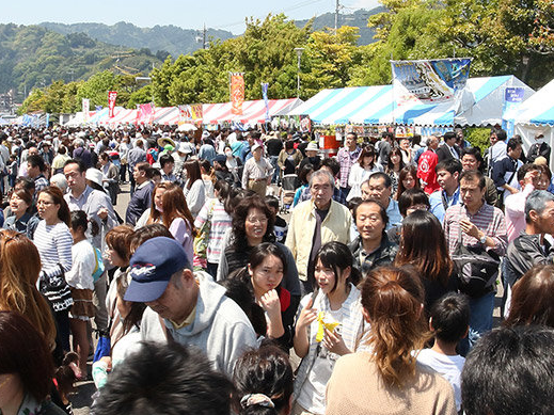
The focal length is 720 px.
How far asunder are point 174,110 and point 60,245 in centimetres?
4337

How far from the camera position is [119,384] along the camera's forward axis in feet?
4.79

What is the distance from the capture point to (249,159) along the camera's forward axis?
43.3 feet

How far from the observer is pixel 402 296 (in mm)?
2627

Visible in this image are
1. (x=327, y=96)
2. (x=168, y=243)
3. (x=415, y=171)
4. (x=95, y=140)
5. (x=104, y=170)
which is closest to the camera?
(x=168, y=243)

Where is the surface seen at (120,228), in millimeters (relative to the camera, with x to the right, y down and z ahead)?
(-1122, 153, 5164)

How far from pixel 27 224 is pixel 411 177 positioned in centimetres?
569

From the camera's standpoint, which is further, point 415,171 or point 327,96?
point 327,96

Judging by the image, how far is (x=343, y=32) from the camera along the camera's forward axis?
221ft

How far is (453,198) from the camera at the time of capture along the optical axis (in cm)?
720

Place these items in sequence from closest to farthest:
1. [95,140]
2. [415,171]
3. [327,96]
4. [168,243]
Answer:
[168,243] < [415,171] < [327,96] < [95,140]

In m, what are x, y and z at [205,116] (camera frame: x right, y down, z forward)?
(-3.89, -4.93, 39.30)

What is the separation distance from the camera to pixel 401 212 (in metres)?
6.93

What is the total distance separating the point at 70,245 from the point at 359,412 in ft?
13.3

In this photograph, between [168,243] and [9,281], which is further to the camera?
[9,281]

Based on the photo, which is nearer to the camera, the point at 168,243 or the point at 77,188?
the point at 168,243

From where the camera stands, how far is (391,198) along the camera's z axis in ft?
22.8

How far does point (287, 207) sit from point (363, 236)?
31.5 ft

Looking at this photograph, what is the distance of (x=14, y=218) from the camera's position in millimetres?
7580

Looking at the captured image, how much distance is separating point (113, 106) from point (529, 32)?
28.8 metres

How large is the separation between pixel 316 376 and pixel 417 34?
1554 inches

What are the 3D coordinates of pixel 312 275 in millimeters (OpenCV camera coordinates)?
(275, 533, 5638)

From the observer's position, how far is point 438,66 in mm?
20996
